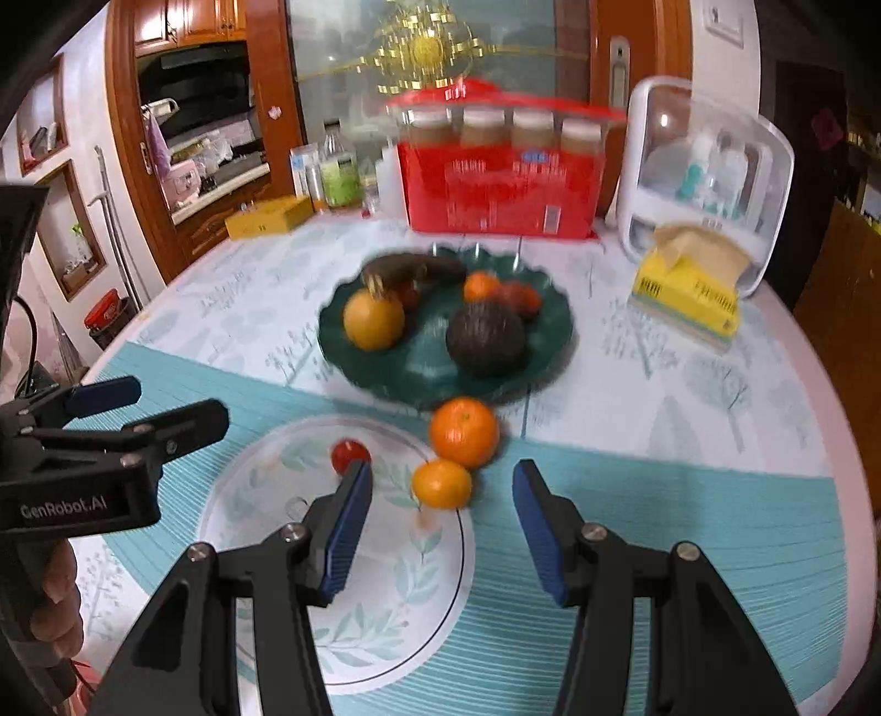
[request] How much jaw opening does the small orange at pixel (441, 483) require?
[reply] I'd estimate 37 mm.
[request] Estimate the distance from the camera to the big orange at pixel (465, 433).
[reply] The camera is 205 mm from the big orange at pixel (465, 433).
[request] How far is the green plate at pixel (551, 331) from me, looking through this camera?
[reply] It's roughly 289 mm from the lens.
